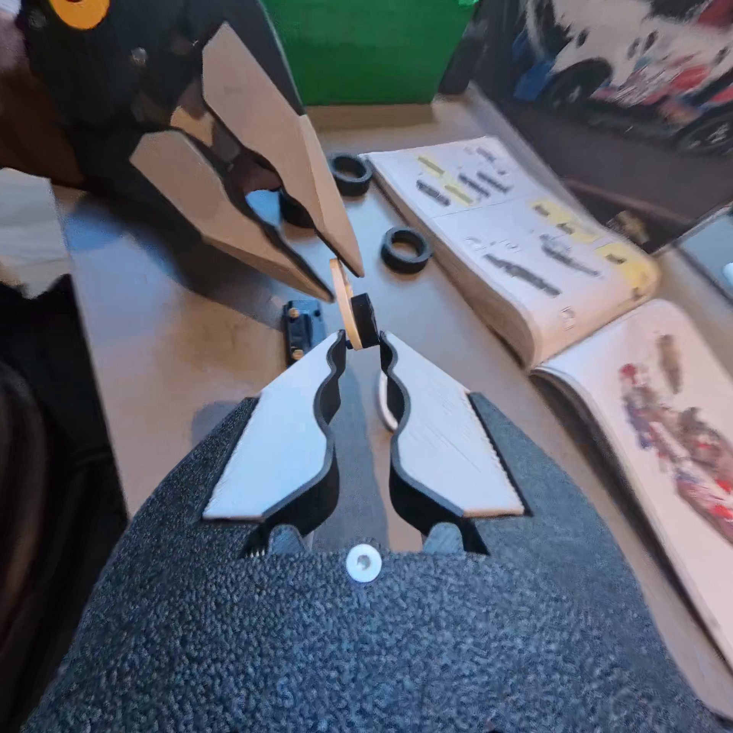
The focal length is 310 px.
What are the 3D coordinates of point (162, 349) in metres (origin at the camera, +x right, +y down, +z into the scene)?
(-0.127, -0.010, 0.192)

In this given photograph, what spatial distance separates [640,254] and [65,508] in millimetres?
530

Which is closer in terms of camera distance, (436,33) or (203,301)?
(203,301)

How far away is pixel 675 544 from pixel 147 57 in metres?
0.377

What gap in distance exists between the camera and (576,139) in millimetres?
354

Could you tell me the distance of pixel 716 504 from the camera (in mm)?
226

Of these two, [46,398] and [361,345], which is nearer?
[361,345]

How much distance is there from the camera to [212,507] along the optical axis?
6.4 centimetres

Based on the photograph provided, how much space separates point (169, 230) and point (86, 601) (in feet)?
0.853

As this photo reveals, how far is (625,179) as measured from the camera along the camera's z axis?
0.326 metres

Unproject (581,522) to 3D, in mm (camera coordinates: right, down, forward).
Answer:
(43, 31, 62)

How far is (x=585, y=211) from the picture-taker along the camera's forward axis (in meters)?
0.367

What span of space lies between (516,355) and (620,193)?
0.816ft

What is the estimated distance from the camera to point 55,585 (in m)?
0.197

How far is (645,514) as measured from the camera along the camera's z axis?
0.198 metres

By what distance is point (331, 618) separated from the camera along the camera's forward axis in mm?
45

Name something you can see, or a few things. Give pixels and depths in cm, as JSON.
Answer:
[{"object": "black hub", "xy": [363, 323], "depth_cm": 14.2}, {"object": "open instruction booklet", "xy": [496, 238], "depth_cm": 27.7}, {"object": "green bin", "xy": [368, 51], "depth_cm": 30.7}]

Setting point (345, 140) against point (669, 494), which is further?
point (345, 140)
